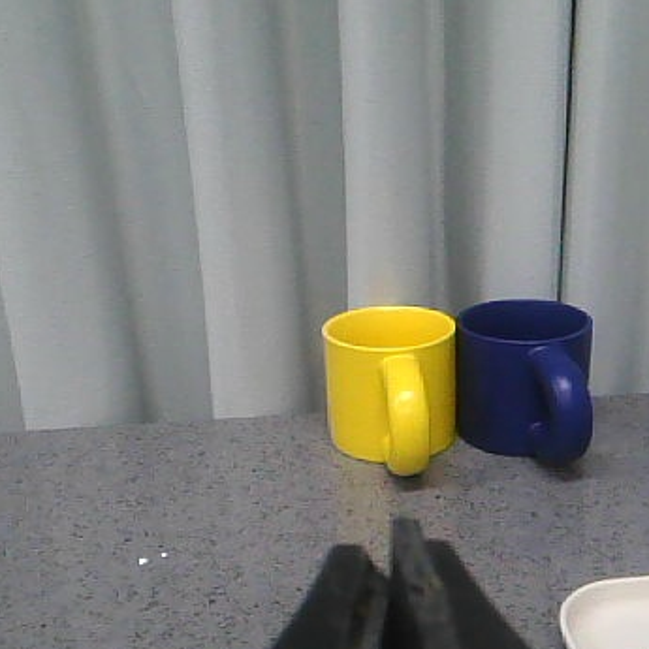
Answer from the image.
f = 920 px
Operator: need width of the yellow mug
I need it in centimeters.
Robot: 8.3 centimeters
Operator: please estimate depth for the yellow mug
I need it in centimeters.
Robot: 56.9 centimeters
